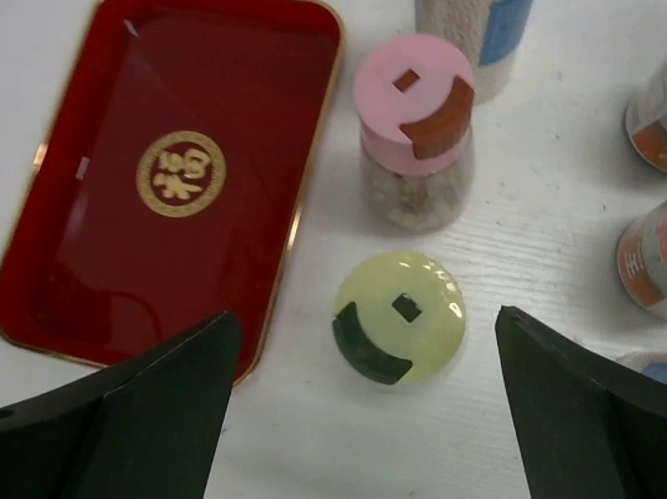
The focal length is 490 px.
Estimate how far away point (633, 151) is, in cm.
28.2
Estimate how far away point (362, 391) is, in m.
0.269
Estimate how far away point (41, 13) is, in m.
0.336
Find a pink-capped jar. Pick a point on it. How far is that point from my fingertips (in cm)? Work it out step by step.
Where the fingertips would meet: pixel (366, 321), depth: about 14.9 cm
Pink-capped jar: pixel (412, 85), depth: about 18.7 cm
Ahead = object depth - fingertip depth = 18.7 - 14.9 = 3.8 cm
Right of the fingertips: about 1.6 cm
Down from the fingertips: about -8.5 cm
Distance = sqrt(ahead^2 + right^2 + down^2) = sqrt(3.8^2 + 1.6^2 + (-8.5)^2) = 9.4 cm
